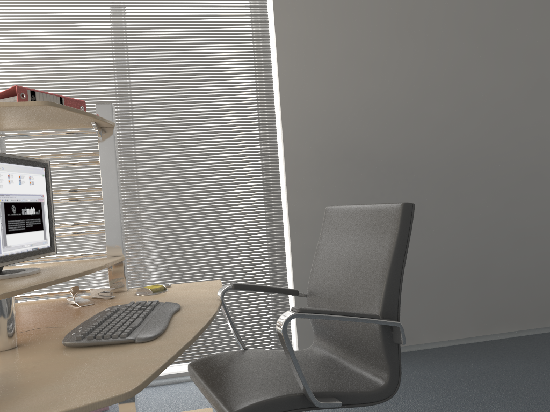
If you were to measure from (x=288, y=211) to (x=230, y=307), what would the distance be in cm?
73

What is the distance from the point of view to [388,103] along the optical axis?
10.6 ft

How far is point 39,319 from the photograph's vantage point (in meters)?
1.64

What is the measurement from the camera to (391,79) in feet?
10.6

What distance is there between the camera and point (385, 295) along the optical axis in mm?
1444

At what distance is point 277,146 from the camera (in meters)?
3.17

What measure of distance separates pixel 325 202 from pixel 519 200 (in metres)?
1.44

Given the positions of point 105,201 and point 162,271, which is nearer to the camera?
point 105,201

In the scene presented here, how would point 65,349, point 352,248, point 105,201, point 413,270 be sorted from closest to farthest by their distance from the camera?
point 65,349 < point 352,248 < point 105,201 < point 413,270

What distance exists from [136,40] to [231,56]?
0.60 metres

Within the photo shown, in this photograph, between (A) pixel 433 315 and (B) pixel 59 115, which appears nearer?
(B) pixel 59 115

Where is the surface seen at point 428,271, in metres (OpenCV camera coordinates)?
(1.06, 0.45, 3.28)

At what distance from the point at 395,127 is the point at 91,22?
207 centimetres

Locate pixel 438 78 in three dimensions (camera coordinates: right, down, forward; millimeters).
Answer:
(1130, -888, 3301)

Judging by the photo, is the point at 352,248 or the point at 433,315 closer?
the point at 352,248

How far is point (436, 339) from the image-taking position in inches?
130

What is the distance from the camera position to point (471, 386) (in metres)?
2.58

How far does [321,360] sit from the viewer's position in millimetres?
1720

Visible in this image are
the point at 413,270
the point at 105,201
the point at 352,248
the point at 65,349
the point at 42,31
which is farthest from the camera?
the point at 413,270

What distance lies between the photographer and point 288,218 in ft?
10.2

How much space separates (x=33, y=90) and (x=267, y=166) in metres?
1.67

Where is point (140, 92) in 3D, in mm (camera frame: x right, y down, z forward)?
(-851, -722, 3011)

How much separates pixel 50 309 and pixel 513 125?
3.17 m
